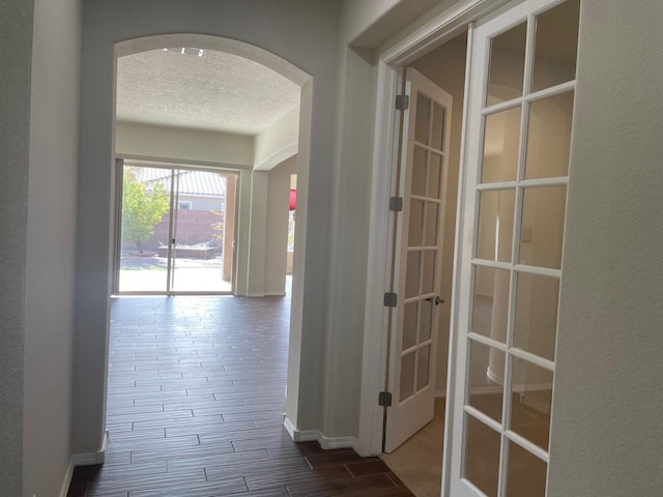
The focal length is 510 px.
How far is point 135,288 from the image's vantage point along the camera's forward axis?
9539mm

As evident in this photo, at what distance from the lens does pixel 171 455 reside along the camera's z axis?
3.04 m

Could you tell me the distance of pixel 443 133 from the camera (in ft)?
11.9

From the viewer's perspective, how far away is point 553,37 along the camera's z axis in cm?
189

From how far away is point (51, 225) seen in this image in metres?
2.06

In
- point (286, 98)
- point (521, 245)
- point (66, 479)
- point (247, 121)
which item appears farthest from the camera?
point (247, 121)

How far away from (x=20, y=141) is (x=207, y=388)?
11.5ft

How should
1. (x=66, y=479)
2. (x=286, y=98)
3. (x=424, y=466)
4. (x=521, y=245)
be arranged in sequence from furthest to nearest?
(x=286, y=98) → (x=424, y=466) → (x=66, y=479) → (x=521, y=245)

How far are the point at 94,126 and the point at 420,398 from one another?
105 inches

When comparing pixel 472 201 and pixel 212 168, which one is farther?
pixel 212 168

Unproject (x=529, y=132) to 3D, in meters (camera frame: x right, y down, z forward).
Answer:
(0.78, -0.46, 2.01)

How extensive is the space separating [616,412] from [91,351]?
2.56 meters

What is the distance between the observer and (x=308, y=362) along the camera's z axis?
3287mm

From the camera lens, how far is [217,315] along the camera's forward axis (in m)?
7.75

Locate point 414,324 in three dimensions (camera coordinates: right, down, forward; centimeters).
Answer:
(56, 51, 344)

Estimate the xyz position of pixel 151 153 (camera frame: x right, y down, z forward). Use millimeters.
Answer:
(-3092, -1631, 8812)

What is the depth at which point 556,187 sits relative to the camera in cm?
189

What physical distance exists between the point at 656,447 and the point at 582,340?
32cm

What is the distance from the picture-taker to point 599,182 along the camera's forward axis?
1.39m

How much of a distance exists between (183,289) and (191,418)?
6.43 m

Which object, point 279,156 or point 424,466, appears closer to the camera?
point 424,466

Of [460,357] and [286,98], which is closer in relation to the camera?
[460,357]

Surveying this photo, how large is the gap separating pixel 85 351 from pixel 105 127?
1.23 m
